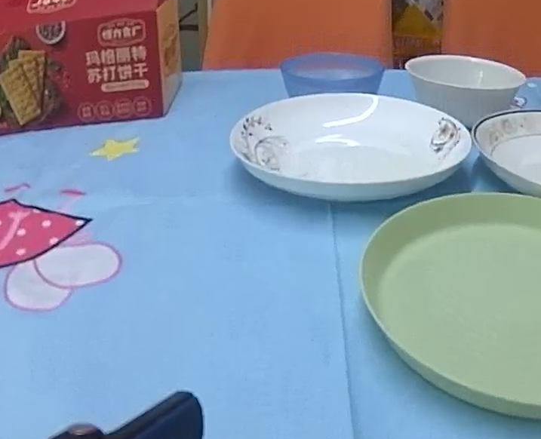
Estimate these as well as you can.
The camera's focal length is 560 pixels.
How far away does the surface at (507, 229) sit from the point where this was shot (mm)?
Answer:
approximately 332 mm
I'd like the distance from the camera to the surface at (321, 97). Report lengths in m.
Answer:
approximately 0.482 m
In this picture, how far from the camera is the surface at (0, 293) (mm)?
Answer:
approximately 311 mm
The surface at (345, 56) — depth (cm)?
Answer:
approximately 56.5 cm
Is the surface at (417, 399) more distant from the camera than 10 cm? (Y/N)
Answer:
Y
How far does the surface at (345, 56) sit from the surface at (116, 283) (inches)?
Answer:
approximately 14.3 in
